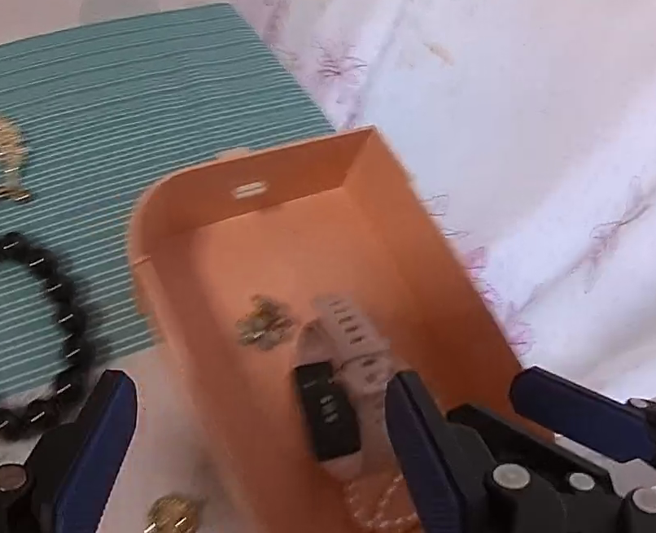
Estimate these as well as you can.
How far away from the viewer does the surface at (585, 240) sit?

13.3 inches

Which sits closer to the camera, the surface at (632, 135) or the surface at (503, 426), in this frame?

The surface at (503, 426)

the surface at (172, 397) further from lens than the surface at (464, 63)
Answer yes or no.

No

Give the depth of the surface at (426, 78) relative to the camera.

13.8 inches

